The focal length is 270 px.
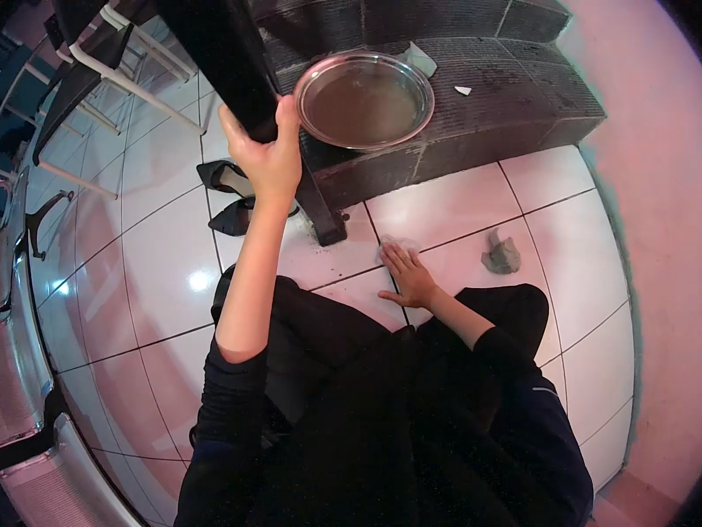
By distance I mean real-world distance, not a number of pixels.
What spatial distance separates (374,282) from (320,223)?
0.190 meters

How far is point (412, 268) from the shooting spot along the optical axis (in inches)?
22.50

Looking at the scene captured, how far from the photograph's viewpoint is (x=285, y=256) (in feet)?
2.103

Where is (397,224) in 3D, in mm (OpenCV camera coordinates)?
(110, -91, 633)

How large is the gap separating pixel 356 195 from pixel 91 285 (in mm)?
1094

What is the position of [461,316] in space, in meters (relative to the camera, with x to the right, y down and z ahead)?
(0.198, 0.094, 0.451)

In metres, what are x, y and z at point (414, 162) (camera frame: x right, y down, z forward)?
(0.134, -0.211, 0.527)

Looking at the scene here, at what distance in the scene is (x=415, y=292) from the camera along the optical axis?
21.38 inches

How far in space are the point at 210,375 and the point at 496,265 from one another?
2.049 feet

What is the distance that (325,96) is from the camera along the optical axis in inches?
16.08

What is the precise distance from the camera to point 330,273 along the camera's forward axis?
62.6cm

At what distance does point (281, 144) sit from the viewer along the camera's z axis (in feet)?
0.705

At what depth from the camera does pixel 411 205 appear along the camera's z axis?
0.636 metres

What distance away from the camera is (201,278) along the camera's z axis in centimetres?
65.2

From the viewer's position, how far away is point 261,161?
224 mm

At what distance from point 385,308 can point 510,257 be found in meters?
0.321

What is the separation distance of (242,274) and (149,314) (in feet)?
2.159
